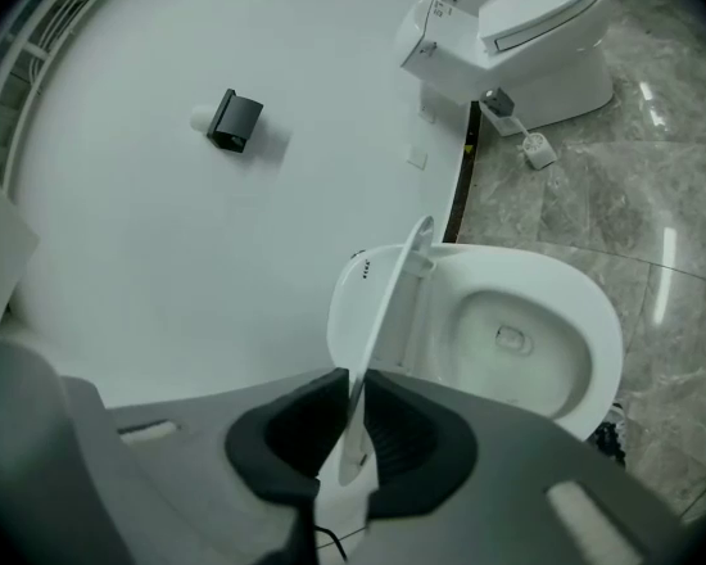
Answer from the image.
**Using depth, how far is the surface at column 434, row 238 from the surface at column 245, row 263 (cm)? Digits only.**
82.3

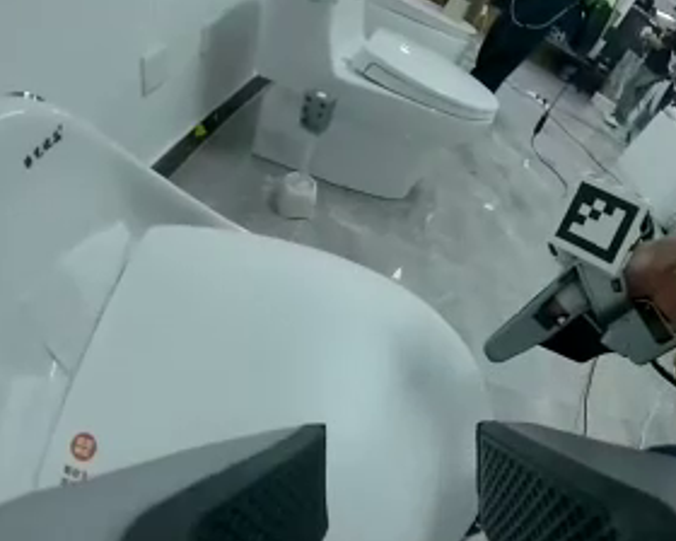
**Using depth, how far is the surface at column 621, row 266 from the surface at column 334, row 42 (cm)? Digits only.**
88.5

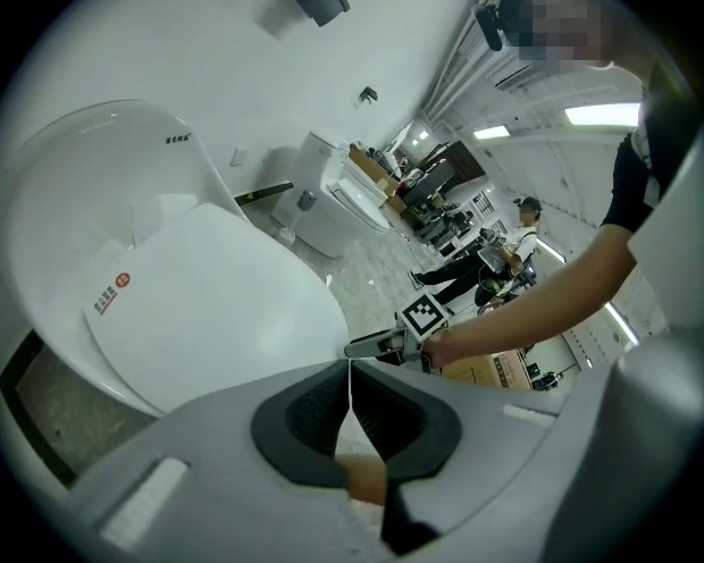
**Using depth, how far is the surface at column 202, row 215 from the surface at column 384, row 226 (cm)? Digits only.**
96.7

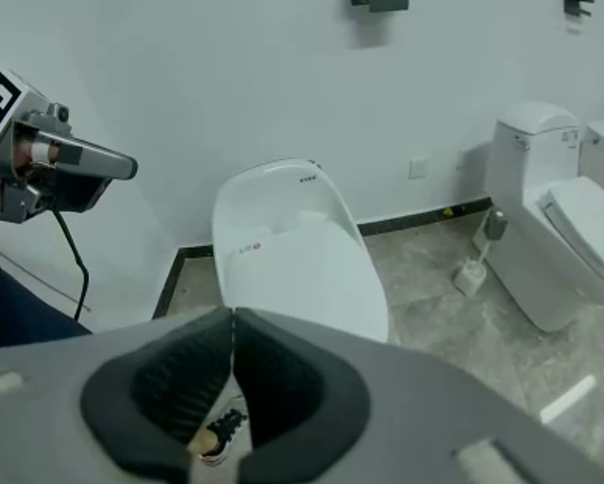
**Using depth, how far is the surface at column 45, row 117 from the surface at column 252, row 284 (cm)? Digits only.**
54.8

